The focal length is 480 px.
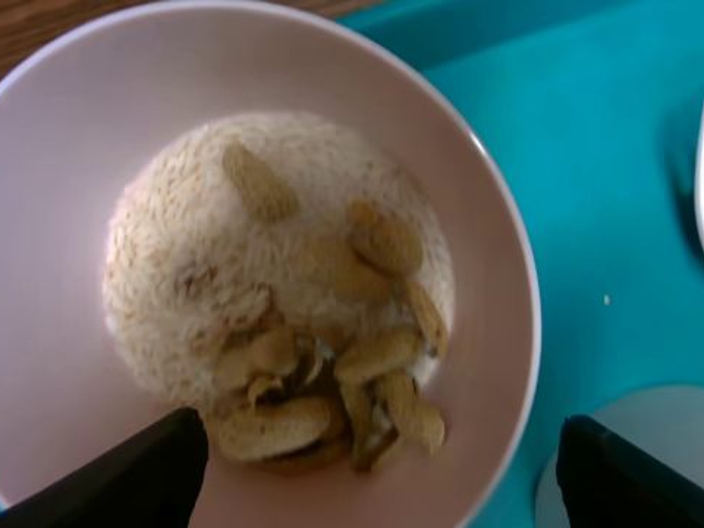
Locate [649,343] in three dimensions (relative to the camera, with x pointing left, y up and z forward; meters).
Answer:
(-0.084, -0.023, 0.128)

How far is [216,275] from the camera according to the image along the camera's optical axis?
12.4 cm

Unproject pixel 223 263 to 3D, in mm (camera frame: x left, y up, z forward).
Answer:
(32, 0, 123)

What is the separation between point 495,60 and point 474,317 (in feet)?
0.22

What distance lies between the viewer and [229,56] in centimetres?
9.4

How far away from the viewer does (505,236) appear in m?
0.09

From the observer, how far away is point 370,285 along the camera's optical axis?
115mm

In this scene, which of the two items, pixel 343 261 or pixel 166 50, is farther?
pixel 343 261

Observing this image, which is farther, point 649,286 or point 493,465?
point 649,286

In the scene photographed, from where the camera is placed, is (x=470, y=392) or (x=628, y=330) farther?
(x=628, y=330)

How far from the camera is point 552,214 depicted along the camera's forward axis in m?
0.13

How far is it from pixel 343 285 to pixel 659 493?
0.07 m

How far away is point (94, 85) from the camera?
94 mm

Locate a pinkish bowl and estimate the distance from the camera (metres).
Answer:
[16, 264], 0.105 metres

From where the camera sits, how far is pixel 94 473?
0.07m

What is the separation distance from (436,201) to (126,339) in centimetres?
8.7

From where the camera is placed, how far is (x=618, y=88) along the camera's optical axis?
120 millimetres

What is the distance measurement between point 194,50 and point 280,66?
1.6 centimetres
